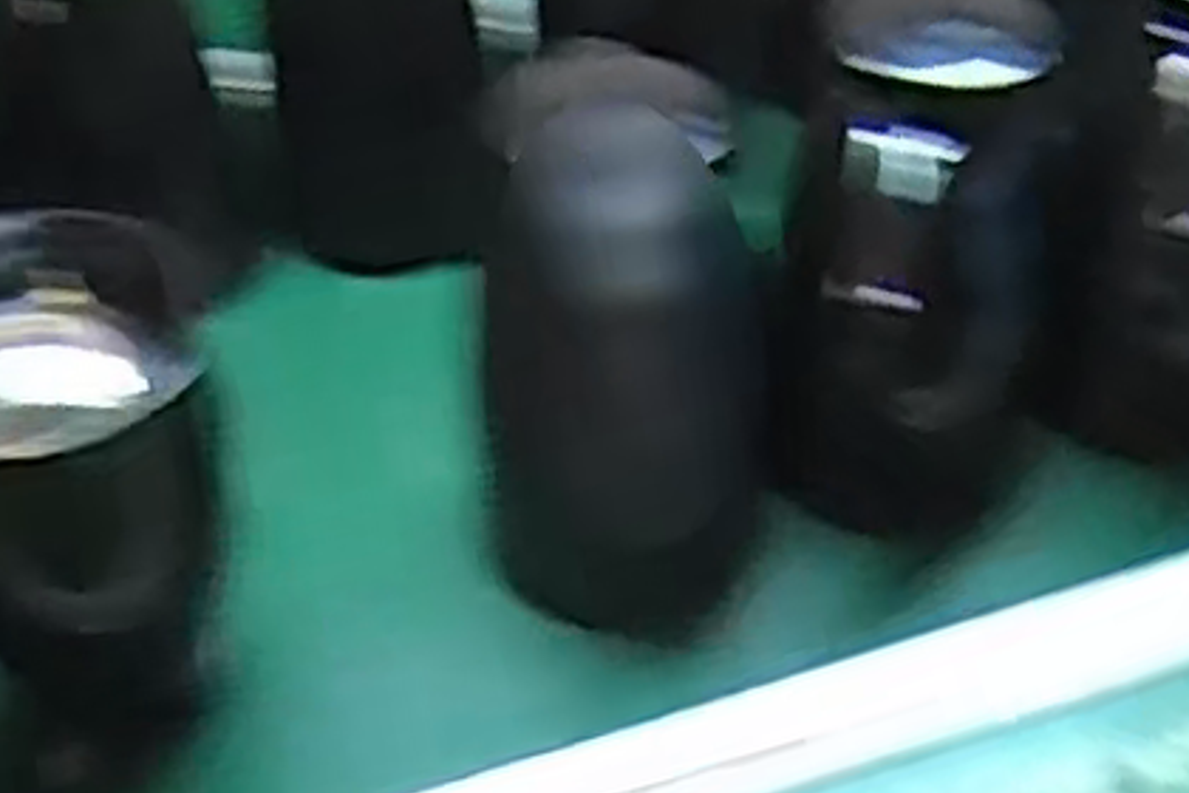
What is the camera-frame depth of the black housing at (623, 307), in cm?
68.3
